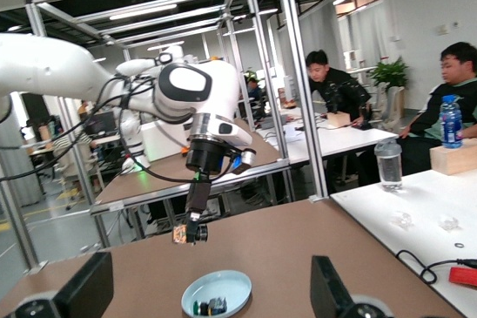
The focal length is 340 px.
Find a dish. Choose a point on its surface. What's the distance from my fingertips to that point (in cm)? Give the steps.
Where the fingertips would meet: at (214, 261), depth: about 16.4 cm
Dish: at (239, 277), depth: about 91.6 cm
Ahead = object depth - fingertip depth = 91.6 - 16.4 = 75.2 cm
Right of the fingertips: about 1.8 cm
Down from the fingertips: about 31.7 cm
Straight-line distance = sqrt(ahead^2 + right^2 + down^2) = sqrt(75.2^2 + 1.8^2 + 31.7^2) = 81.6 cm
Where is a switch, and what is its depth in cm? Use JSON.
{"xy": [180, 233], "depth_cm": 66.0}
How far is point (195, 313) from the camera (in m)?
0.82
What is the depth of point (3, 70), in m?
0.54
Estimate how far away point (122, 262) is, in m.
1.17
